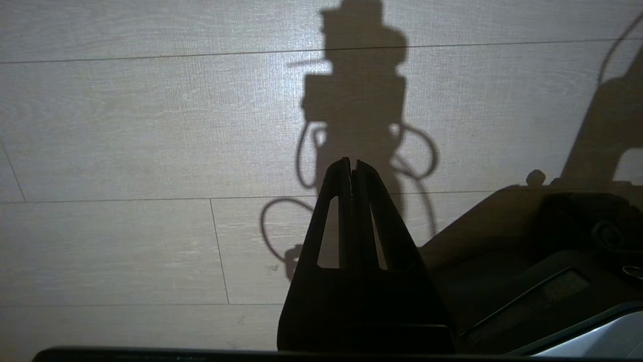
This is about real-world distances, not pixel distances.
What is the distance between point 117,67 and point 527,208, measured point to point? 0.61 metres
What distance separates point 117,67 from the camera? 0.42 metres
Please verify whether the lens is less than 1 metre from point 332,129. yes
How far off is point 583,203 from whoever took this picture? 0.41 metres
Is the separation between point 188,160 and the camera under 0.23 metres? no
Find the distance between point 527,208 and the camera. 0.49 metres
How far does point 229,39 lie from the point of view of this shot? 0.41 metres
